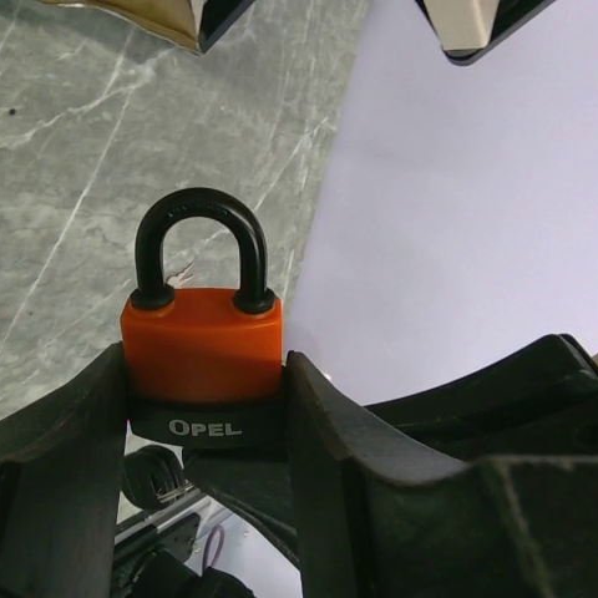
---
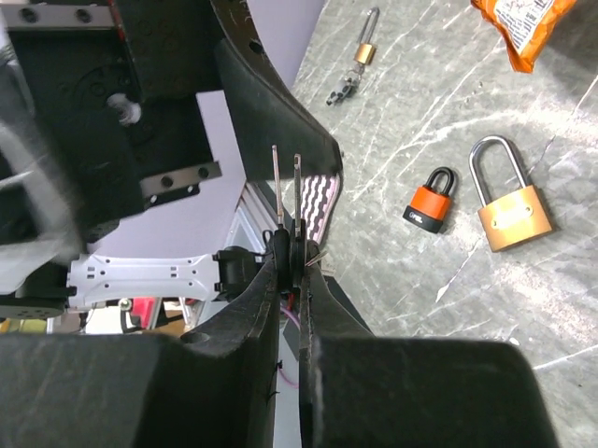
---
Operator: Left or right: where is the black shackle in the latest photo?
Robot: right
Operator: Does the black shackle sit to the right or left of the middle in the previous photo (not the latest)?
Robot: left
